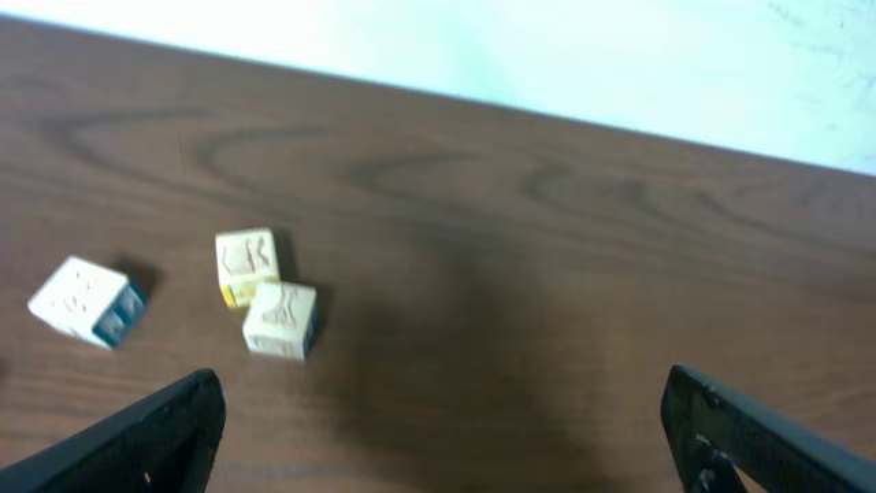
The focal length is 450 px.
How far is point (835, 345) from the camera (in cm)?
34.0
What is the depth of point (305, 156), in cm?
32.2
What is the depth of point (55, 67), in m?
0.314
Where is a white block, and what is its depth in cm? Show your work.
Location: (281, 317)
Opposite edges: (274, 354), (287, 283)
Apparent span = √((287 - 274)² + (354 - 283)²) = 72 px
Physical span ≈ 3.8 cm
Distance = focal length × physical span / apparent span = 450 × 3.8 / 72 = 23.8 cm
